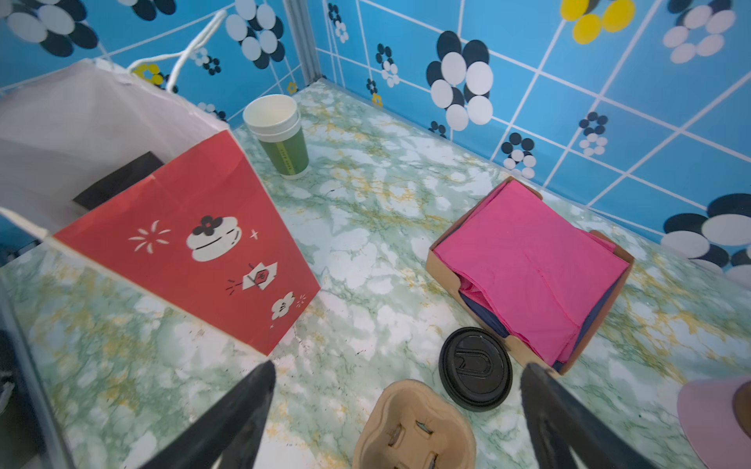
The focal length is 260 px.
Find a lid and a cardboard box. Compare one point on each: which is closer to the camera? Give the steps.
Lid: pixel (473, 362), depth ≈ 33.0 cm
Cardboard box: pixel (436, 267), depth ≈ 38.7 cm
Comparison: 33.0 < 38.7
Answer: lid
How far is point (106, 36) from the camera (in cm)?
45.2
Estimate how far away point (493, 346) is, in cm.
33.9
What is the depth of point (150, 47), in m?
0.497
